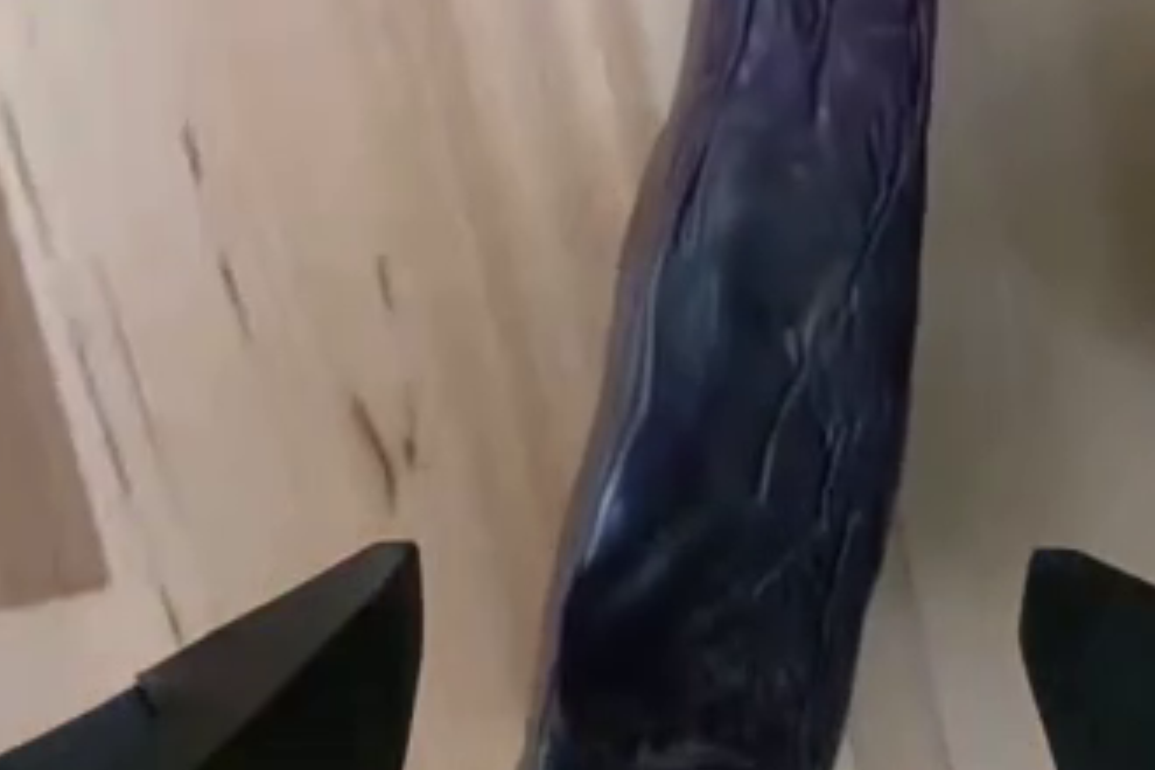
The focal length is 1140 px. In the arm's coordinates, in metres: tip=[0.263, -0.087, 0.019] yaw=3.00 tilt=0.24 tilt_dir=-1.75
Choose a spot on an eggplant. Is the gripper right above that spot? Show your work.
Eggplant: pixel (761, 362)
Where the gripper would land: (748, 602)
Gap right in the picture ≈ 0.000 m
Gap up in the picture ≈ 0.023 m
Picture right, in the arm's axes = (cos(yaw), sin(yaw)) = (cos(3.00), sin(3.00)) = (-0.990, 0.141)
Picture up, in the arm's axes = (-sin(yaw), cos(yaw)) = (-0.141, -0.990)
Move = gap right × picture right + gap up × picture up = 0.000 × (-0.990, 0.141) + 0.023 × (-0.141, -0.990) = (-0.003, -0.023) m
Target = tip + move = (0.263, -0.087) + (-0.003, -0.023) = (0.260, -0.110) m
Distance to move = √((-0.003)² + (-0.023)²) = 0.023 m
Lined up (within 0.02 m)? 0.023 ≥ 0.02, so no
